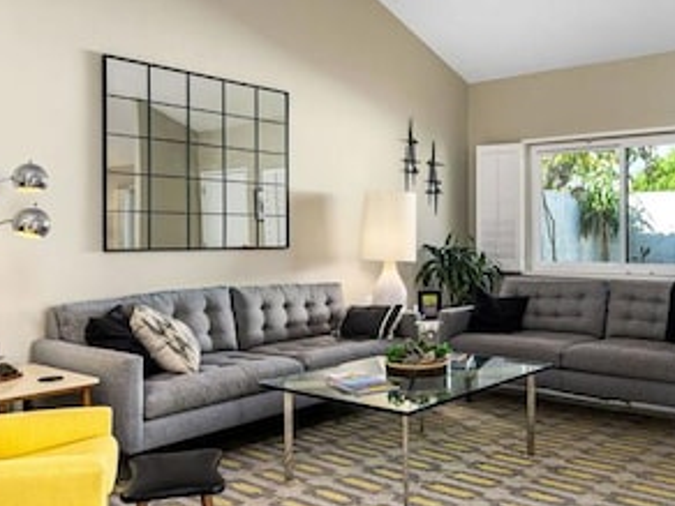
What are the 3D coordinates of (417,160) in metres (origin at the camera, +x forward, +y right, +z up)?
(6.71, 0.71, 0.82)

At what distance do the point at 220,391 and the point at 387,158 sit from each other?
3.02 m

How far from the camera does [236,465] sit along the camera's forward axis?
13.0 feet

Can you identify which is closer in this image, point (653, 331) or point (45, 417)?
point (45, 417)

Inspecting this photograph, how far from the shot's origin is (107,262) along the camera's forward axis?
4.56 meters

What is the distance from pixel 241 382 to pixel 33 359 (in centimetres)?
112

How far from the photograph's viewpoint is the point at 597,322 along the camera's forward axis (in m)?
5.36

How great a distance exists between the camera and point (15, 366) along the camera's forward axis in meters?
3.86

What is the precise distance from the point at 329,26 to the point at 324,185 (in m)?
1.23

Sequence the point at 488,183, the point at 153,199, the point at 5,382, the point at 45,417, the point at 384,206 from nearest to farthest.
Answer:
the point at 45,417 < the point at 5,382 < the point at 153,199 < the point at 384,206 < the point at 488,183

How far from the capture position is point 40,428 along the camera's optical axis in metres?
2.90

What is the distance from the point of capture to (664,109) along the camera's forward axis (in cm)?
602

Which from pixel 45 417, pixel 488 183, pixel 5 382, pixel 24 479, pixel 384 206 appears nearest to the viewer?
pixel 24 479

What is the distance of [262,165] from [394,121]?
5.13 feet

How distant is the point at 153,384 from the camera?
377 cm

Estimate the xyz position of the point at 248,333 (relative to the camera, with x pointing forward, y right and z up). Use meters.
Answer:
(4.95, -0.56, -0.51)

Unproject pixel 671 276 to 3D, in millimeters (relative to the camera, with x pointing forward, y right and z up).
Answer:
(6072, 2692, -184)

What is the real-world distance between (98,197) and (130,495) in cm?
236

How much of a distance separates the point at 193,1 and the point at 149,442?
2829mm

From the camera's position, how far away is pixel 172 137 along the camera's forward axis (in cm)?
484

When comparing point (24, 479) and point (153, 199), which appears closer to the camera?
point (24, 479)

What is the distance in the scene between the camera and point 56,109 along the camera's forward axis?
169 inches

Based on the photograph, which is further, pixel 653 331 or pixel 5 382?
pixel 653 331
